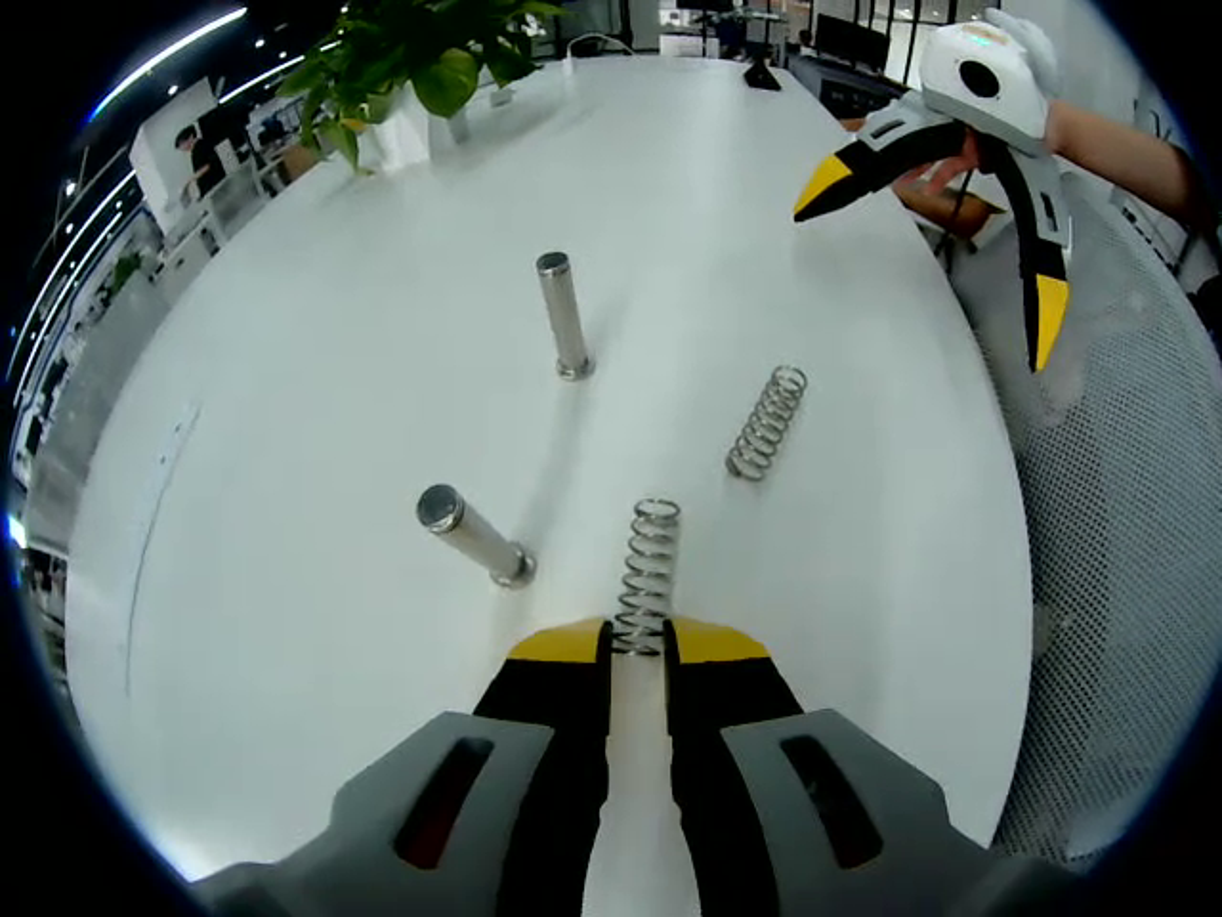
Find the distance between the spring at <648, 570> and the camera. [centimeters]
13.3
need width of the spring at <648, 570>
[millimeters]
16
